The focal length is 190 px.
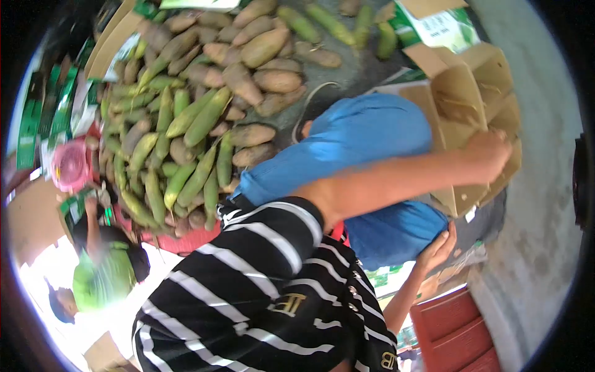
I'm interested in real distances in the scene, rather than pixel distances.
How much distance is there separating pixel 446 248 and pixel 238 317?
1.424 feet

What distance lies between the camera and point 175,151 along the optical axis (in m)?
0.502

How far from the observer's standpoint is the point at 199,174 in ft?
1.900

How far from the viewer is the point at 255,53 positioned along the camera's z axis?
17.35 inches

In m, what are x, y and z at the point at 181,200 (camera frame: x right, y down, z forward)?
(-0.388, 0.060, 0.559)

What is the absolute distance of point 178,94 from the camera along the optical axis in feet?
1.554

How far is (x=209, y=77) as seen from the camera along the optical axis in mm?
498

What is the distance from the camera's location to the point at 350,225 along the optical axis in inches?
17.50

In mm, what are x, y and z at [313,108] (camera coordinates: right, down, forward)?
(56, -243, 601)

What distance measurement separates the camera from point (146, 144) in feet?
1.535

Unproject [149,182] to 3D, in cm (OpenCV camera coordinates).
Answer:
(-51.1, 0.3, 52.0)

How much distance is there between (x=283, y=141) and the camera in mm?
663

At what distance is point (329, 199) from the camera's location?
0.218 m

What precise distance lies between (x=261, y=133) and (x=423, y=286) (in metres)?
1.574

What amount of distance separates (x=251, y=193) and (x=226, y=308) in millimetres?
260

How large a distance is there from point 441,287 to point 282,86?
1861 mm

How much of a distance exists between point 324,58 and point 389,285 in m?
1.236
